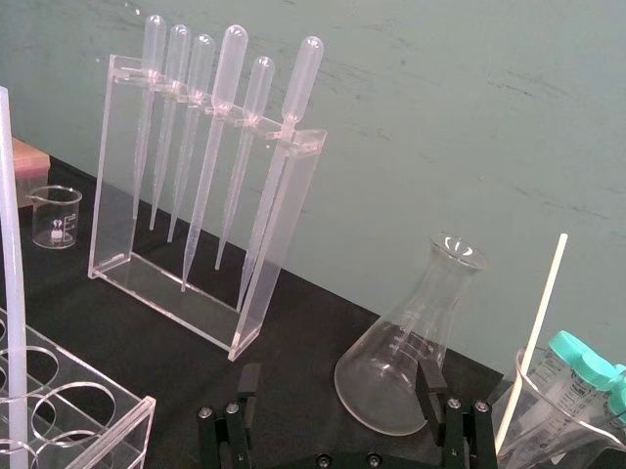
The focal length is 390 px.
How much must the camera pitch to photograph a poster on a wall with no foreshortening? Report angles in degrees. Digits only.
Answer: 24
